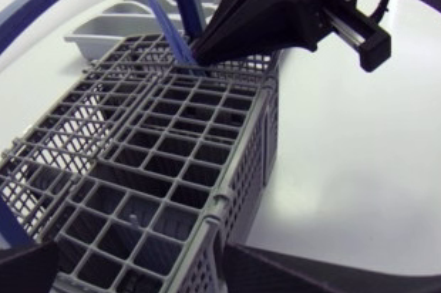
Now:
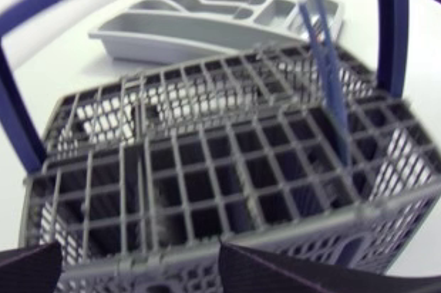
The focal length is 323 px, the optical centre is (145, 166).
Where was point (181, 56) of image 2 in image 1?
hidden
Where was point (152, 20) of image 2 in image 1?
[124, 22]
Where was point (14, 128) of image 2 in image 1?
moved
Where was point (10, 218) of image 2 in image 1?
out of view
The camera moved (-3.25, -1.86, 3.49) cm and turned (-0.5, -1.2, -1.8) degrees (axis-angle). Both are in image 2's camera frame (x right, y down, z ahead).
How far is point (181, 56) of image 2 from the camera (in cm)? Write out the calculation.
Match in image 1: hidden, so can't triangulate
Depth ≈ 41.6 cm
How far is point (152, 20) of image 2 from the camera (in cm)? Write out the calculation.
Match in image 1: (124, 22)
Lens distortion: too large to triangulate
Depth ≈ 49.0 cm
